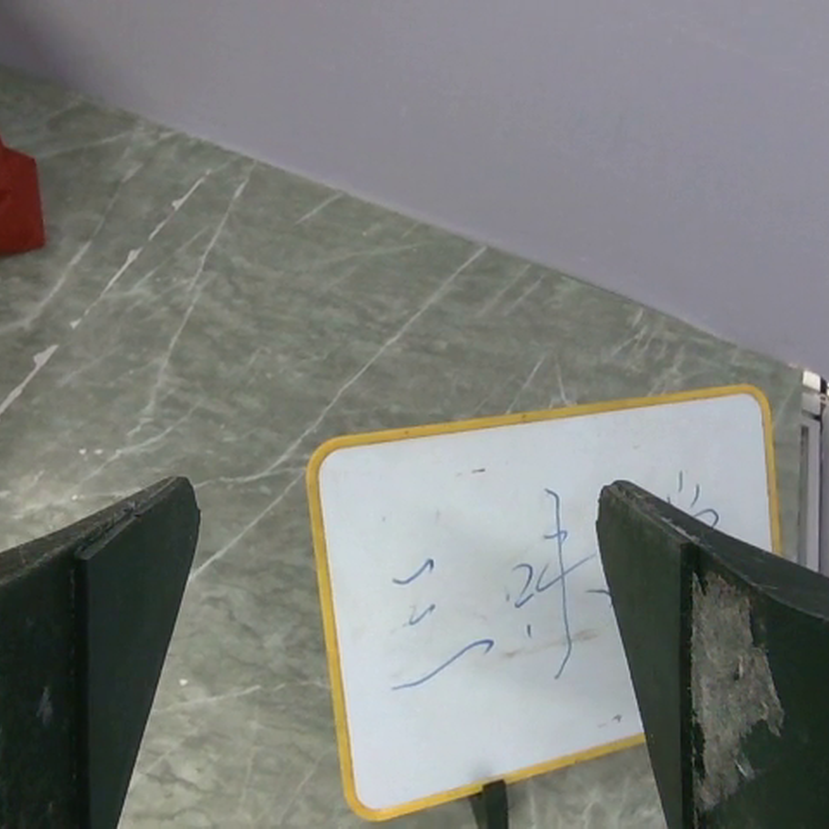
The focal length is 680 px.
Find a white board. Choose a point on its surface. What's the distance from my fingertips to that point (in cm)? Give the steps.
Where the fingertips would meet: pixel (408, 486), depth: about 14.9 cm
White board: pixel (480, 669), depth: about 38.4 cm
Ahead = object depth - fingertip depth = 38.4 - 14.9 = 23.5 cm
Right of the fingertips: about 3.6 cm
Down from the fingertips: about 13.0 cm
Total distance = sqrt(ahead^2 + right^2 + down^2) = sqrt(23.5^2 + 3.6^2 + 13.0^2) = 27.1 cm
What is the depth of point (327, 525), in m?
0.355
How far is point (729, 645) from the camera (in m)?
0.090
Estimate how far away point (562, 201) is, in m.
0.601
